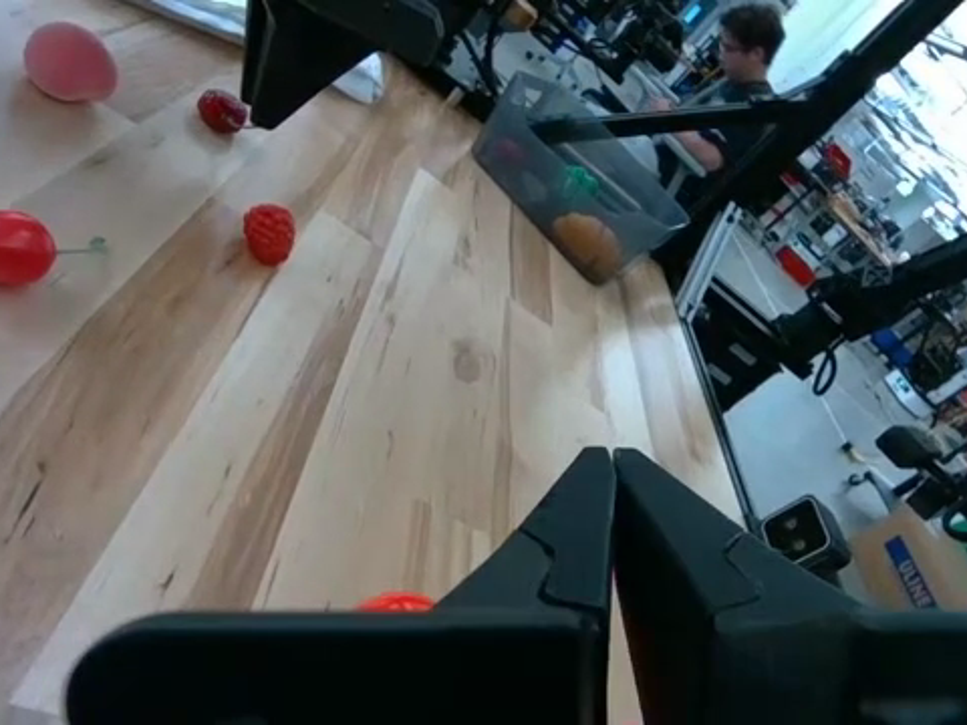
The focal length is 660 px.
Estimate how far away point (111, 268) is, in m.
0.248
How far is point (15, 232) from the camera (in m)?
0.206
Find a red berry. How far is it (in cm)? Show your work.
Pixel: (268, 220)
Edges: (269, 204), (269, 264)
Size in pixels = 264 - 204 = 60 px
Actual size ≈ 2.8 cm
Distance = focal length · actual size / size in pixels = 660 · 2.8 / 60 = 30.8 cm
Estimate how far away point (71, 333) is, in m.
0.220
